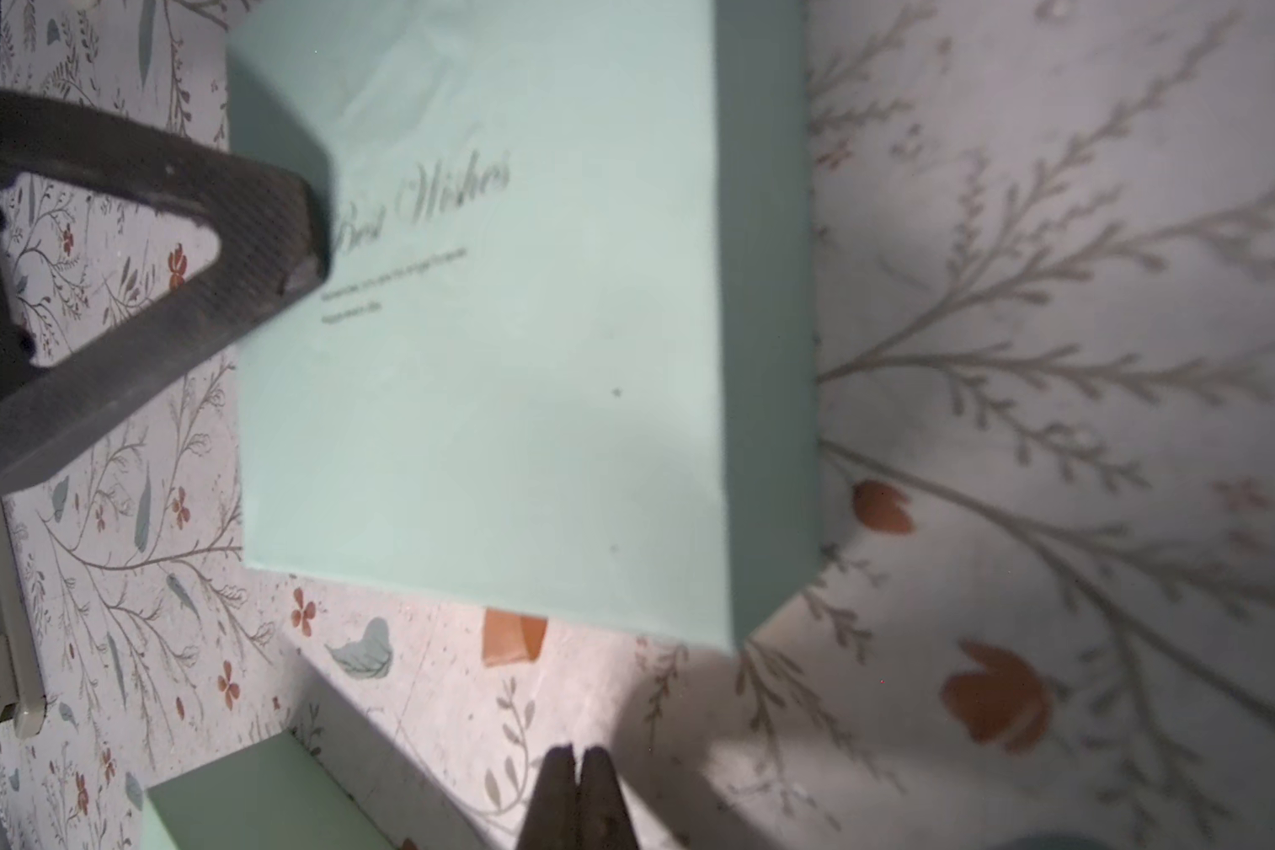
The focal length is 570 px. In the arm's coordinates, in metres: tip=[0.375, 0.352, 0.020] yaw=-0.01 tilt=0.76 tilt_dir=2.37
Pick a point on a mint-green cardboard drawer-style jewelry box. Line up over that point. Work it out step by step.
Mint-green cardboard drawer-style jewelry box: at (527, 413)
Spot straight below the gripper: (611, 763)
Error right in the image ≈ 0.009 m (as if seen from straight overhead; perspective puts the point's pixel left of the landing spot)
Error up in the image ≈ 0.055 m
Image right, in the arm's axes = (cos(yaw), sin(yaw)) = (cos(-0.01), sin(-0.01)) = (1.000, -0.010)
Image up, in the arm's axes = (-sin(yaw), cos(yaw)) = (0.010, 1.000)
Move = error right · image right + error up · image up = 0.009 · (1.000, -0.010) + 0.055 · (0.010, 1.000) = (0.010, 0.055) m
New position = tip + move = (0.375, 0.352) + (0.010, 0.055) = (0.385, 0.407) m
Distance to move = √(0.010² + 0.055²) = 0.056 m
Lined up before moving (within 0.02 m)? 0.056 ≥ 0.02, so no
